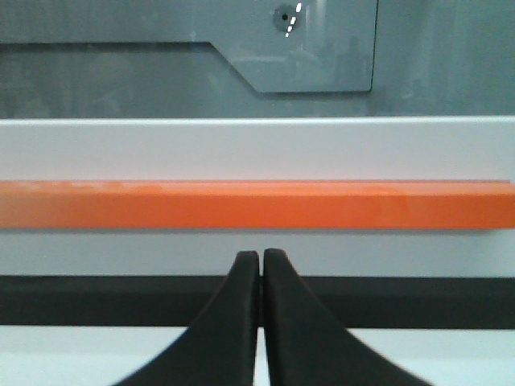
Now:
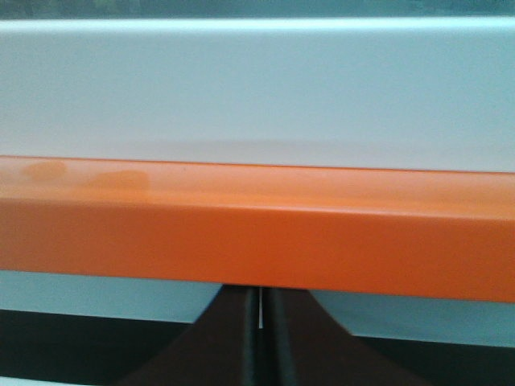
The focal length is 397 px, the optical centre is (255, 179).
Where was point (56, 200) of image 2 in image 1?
[132, 185]
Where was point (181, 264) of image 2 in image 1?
[182, 209]
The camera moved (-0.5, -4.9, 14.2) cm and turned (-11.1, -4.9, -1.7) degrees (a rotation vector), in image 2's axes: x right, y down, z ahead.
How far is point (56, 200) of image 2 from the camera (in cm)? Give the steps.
In image 1: (132, 185)
Lens distortion: small
Without the rotation = (132, 185) rotated by (11.1, 4.9, 1.7) degrees = (168, 105)
Parallax in x = 168 - 56 = 112 px
Pixels from centre = 168 - 255 = -87 px
Depth = (focal length * move right - pixels from centre * move ahead) / parallax = (397 * (-0.5) - (-87) * 14.2) / 112 = (-198.5 - (-1235.4)) / 112 = 1036.9 / 112 = 9.3 cm
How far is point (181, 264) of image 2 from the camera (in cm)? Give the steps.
In image 1: (182, 209)
Lens distortion: small
Without the rotation = (182, 209) rotated by (11.1, 4.9, 1.7) degrees = (217, 130)
Parallax in y = 130 - 264 = -134 px
Pixels from centre = 130 - 179 = -49 px
Depth = (focal length * move down - pixels from centre * move ahead) / parallax = (397 * (-4.9) - (-49) * 14.2) / (-134) = (-1945.3 - (-695.8)) / (-134) = -1249.5 / (-134) = 9.3 cm
